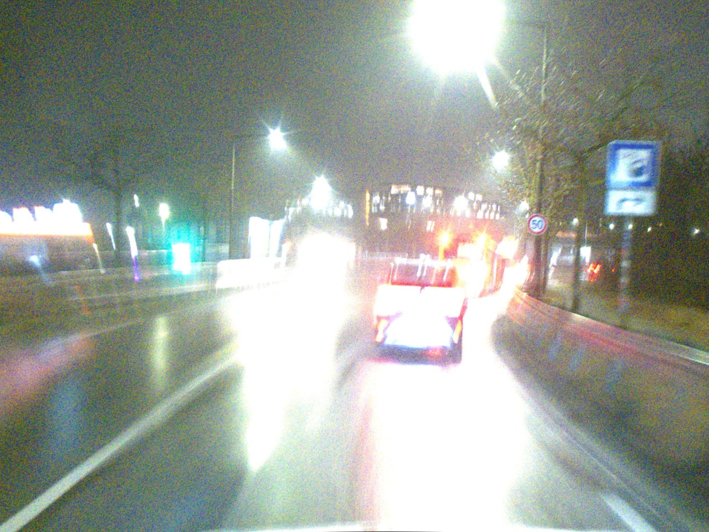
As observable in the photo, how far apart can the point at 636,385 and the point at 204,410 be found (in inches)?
205

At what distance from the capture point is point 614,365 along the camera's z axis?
932 cm

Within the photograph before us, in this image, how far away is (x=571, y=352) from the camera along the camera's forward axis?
12505 mm

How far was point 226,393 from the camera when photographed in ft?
27.4

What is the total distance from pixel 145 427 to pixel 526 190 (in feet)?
53.5

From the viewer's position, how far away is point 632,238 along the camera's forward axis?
9.40 metres

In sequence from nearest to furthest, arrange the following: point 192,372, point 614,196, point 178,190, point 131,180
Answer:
point 614,196, point 192,372, point 131,180, point 178,190

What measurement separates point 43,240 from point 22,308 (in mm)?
26421

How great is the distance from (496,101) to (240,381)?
23.5 ft

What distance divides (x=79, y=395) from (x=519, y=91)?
9.51 metres

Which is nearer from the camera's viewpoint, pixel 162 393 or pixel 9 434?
pixel 9 434

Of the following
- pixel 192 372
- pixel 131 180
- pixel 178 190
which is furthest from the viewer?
pixel 178 190

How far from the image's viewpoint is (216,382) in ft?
30.8

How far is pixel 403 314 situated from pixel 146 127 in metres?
17.2

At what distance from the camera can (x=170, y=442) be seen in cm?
635

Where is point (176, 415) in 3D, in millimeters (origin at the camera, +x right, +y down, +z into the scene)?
(-1813, 1450, 7363)

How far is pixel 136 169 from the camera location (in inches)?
1008

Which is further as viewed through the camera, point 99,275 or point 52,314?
point 99,275

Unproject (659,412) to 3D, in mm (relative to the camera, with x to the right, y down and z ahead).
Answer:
(3133, 1435, 7259)

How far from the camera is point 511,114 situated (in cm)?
1338

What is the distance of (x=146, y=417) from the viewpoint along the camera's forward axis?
702 cm

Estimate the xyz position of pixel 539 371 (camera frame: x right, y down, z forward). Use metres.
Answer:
(2.67, 1.44, 10.20)

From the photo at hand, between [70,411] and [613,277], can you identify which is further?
[613,277]
